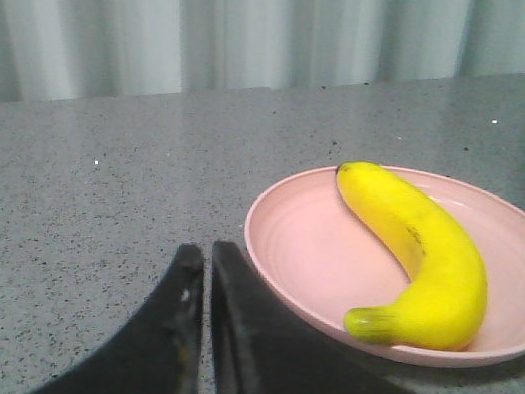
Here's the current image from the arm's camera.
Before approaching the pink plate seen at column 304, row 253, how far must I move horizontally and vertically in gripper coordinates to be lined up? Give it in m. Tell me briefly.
Go 0.074 meters right and 0.113 meters down.

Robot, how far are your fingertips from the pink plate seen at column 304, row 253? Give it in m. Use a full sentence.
The distance separating the pink plate seen at column 304, row 253 from the fingertips is 0.248 meters.

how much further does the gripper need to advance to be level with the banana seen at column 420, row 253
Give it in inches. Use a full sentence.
For the fingertips to be even with the banana seen at column 420, row 253, the arm must advance 6.2 inches.

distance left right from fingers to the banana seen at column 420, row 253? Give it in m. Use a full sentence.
To line the gripper up with the banana seen at column 420, row 253, it needs to move 0.130 meters right.

